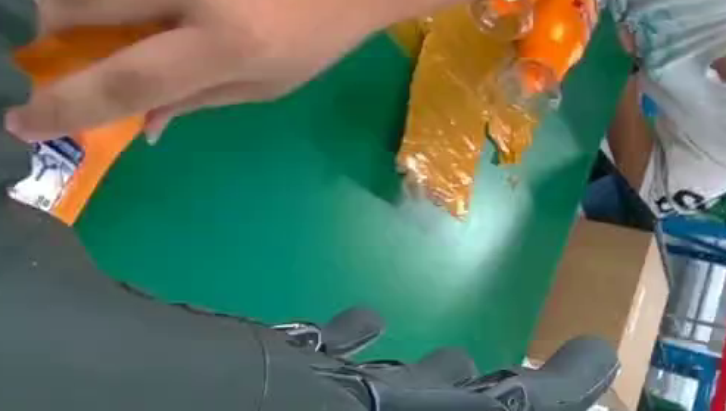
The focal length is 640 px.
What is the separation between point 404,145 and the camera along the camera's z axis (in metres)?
0.510

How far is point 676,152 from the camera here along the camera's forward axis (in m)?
0.872

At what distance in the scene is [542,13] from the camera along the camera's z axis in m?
0.595

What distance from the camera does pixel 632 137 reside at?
907 mm

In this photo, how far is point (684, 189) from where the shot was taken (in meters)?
0.896

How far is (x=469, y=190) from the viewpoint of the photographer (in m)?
0.589
